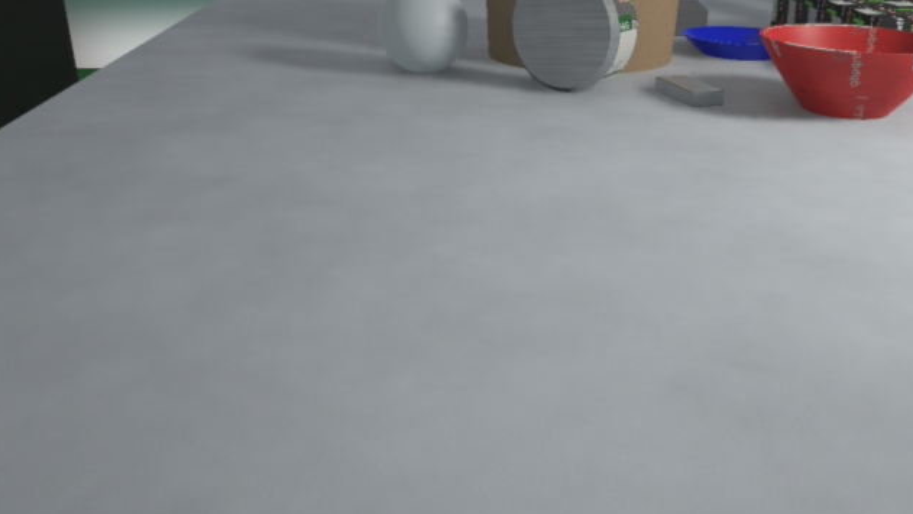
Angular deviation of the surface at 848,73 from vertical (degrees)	33
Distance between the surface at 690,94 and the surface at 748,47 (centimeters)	16.9
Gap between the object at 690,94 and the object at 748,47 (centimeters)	11.2
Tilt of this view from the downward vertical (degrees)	65
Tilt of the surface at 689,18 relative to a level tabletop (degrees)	89
